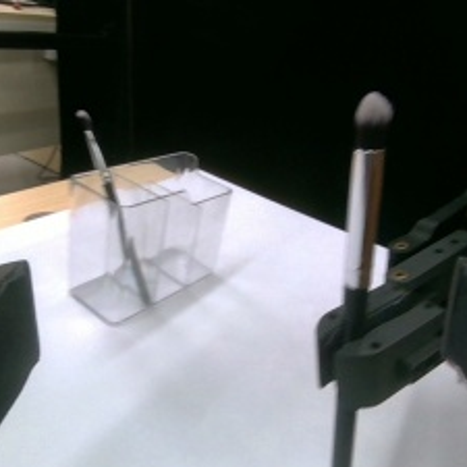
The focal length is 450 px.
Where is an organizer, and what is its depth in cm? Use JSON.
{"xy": [171, 227], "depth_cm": 33.7}
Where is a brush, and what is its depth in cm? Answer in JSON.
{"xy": [362, 208], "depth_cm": 12.9}
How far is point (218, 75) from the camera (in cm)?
119.2
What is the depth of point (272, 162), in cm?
113.5
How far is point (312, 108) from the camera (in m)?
1.029
